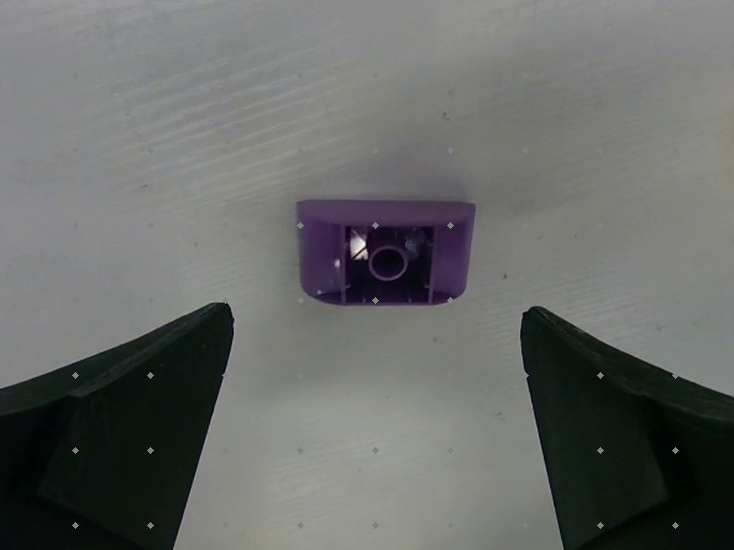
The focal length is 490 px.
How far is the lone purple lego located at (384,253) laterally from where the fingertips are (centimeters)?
Estimate: 0.4 centimeters to the right.
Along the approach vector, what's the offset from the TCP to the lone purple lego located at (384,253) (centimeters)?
Around 2.3 centimeters to go.
